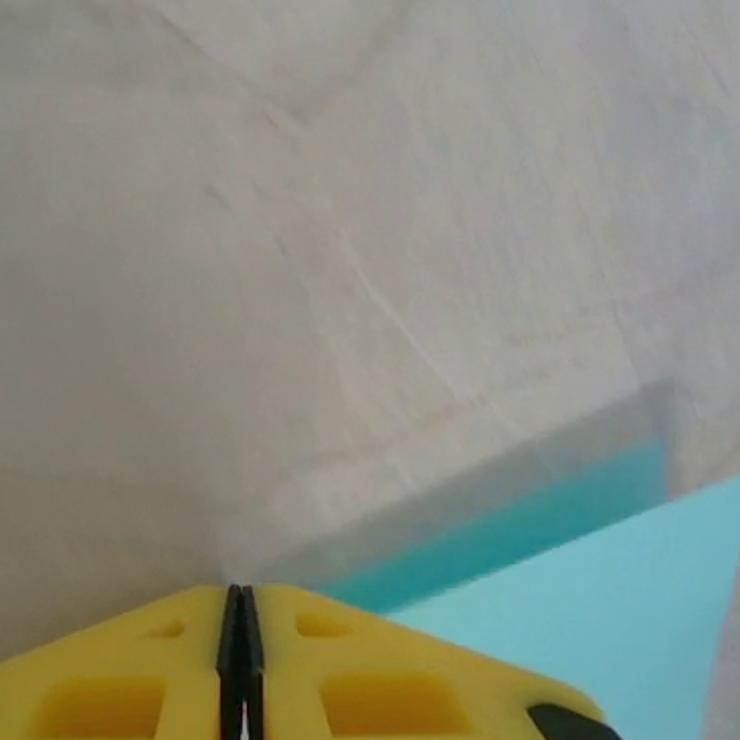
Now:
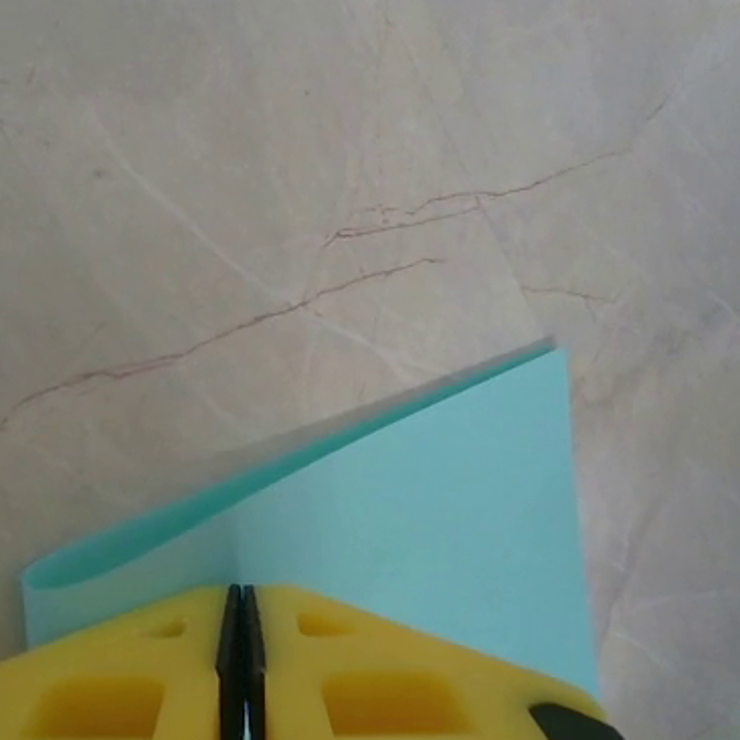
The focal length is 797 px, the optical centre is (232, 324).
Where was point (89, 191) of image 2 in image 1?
[345, 304]
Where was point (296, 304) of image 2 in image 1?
[478, 399]
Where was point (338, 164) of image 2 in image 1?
[519, 281]
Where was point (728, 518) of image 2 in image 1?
out of view
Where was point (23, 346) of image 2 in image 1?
[289, 431]
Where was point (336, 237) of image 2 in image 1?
[512, 343]
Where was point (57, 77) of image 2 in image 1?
[332, 210]
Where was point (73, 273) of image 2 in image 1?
[328, 372]
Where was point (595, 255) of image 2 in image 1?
[702, 360]
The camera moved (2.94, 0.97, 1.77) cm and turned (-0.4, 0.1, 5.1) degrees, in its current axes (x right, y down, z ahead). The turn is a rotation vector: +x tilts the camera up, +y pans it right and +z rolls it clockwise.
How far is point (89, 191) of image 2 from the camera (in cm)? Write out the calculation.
Match in image 1: (345, 304)
Lens distortion: small
Corrected for the turn = (345, 304) rotated by (0.4, -0.1, -5.1) degrees = (341, 289)
Disparity in x = 341 - 89 = 252 px
Pixels from centre = 341 - 232 = 109 px
Depth = (focal length × move right - pixels from centre × move ahead) / disparity = (797 × 2.94 - 109 × 1.77) / 252 = (2343.18 - 192.93) / 252 = 2150.25 / 252 = 8.5 cm
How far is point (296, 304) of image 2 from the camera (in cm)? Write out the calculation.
Match in image 1: (478, 399)
Lens distortion: small
Corrected for the turn = (478, 399) rotated by (0.4, -0.1, -5.1) degrees = (482, 371)
Disparity in x = 482 - 296 = 186 px
Pixels from centre = 482 - 232 = 250 px
Depth = (focal length × move right - pixels from centre × move ahead) / disparity = (797 × 2.94 - 250 × 1.77) / 186 = (2343.18 - 442.5) / 186 = 1900.68 / 186 = 10.2 cm
